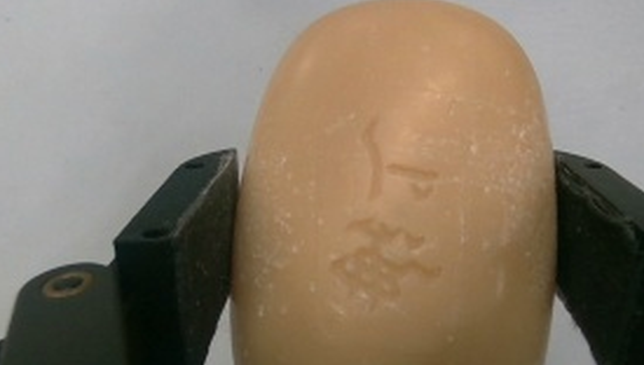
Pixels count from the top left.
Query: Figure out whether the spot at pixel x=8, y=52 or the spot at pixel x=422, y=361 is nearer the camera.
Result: spot at pixel x=422, y=361
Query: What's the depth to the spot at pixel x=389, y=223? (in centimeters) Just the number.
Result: 7.7
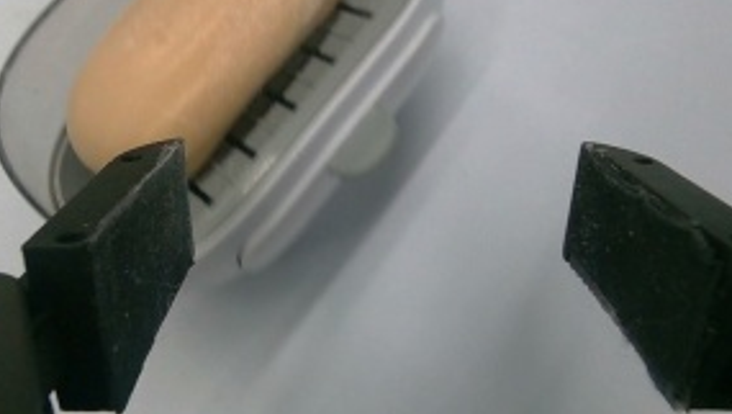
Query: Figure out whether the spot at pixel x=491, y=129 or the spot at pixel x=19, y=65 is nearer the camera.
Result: spot at pixel x=19, y=65
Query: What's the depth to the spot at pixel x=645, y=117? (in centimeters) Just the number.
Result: 19.0
